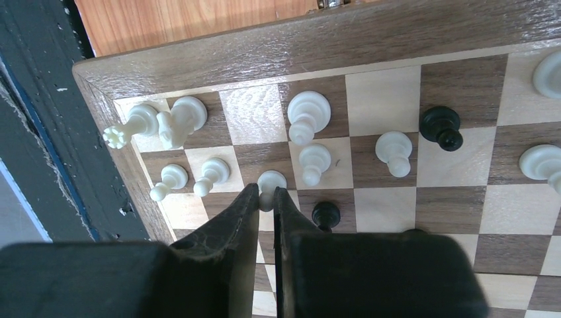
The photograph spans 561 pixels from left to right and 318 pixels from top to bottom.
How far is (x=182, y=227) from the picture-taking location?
0.19m

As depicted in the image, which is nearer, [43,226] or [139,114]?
[139,114]

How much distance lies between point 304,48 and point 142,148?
0.362ft

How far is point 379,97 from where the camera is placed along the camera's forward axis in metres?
0.12

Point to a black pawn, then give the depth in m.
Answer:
(325, 213), 0.155 m

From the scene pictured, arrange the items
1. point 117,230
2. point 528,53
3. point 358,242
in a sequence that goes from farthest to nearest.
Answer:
1. point 117,230
2. point 528,53
3. point 358,242

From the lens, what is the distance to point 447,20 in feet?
0.35

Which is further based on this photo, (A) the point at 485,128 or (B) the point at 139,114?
(B) the point at 139,114

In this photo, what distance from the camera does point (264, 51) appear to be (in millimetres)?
127

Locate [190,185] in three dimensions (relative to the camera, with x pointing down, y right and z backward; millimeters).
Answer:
(17, -53, -173)

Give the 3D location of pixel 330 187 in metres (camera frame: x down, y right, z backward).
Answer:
(0.016, 0.028, -0.152)

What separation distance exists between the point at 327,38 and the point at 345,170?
64 millimetres

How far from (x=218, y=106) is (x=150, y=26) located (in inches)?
2.53

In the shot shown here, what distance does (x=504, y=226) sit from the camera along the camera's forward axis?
141 millimetres

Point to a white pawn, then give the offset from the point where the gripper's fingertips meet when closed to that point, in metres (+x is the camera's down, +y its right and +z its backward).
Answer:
[271, 179], offset (-0.006, 0.003, -0.006)

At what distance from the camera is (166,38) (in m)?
0.16

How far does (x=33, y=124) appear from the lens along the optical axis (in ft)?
0.68

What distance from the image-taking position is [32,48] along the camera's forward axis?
0.594 feet

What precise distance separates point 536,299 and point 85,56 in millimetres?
301
